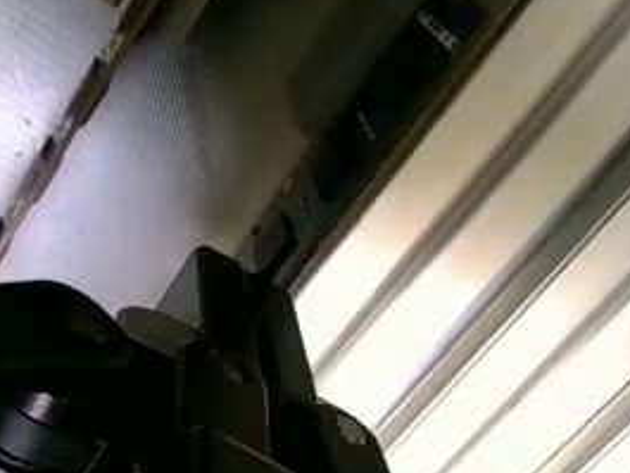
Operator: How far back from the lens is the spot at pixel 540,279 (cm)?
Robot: approximately 19.1 centimetres
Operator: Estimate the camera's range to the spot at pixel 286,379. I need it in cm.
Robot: approximately 12.4 centimetres
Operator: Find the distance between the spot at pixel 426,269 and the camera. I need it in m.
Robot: approximately 0.187 metres
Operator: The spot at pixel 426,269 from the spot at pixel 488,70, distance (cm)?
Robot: approximately 3.9 centimetres
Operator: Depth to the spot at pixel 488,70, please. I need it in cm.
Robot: approximately 17.2 centimetres
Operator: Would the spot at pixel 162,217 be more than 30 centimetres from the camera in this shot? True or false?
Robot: false
